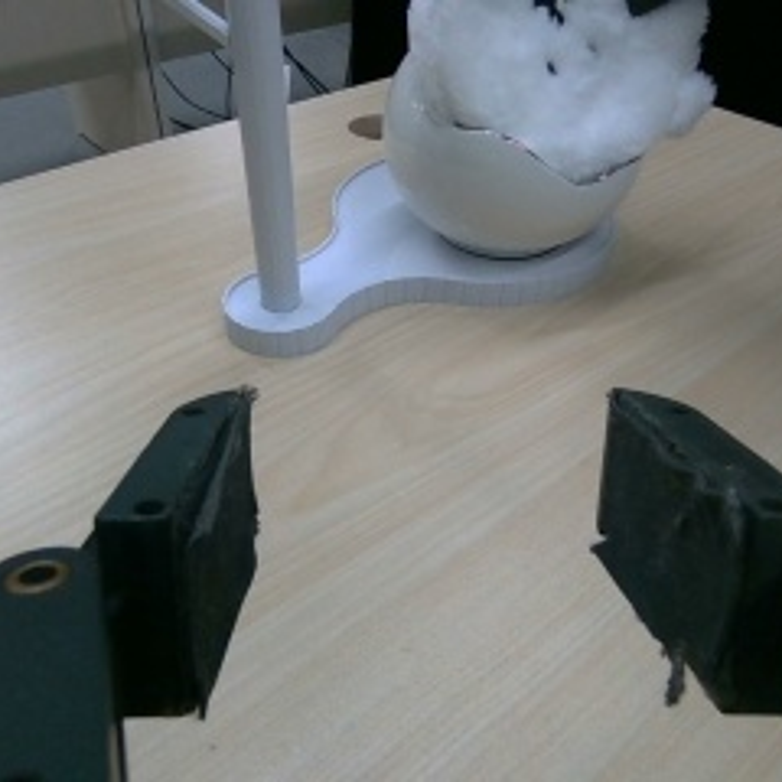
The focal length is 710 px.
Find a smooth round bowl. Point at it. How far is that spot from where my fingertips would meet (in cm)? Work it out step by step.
Where the fingertips would meet: pixel (431, 438), depth: about 11.4 cm
Smooth round bowl: pixel (496, 184), depth: about 32.8 cm
Forward = object depth - fingertip depth = 32.8 - 11.4 = 21.4 cm
Right of the fingertips: about 4.8 cm
Down from the fingertips: about -10.4 cm
Total distance = sqrt(forward^2 + right^2 + down^2) = sqrt(21.4^2 + 4.8^2 + (-10.4)^2) = 24.3 cm
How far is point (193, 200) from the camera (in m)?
0.460
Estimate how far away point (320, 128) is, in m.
0.550
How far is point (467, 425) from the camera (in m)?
0.307
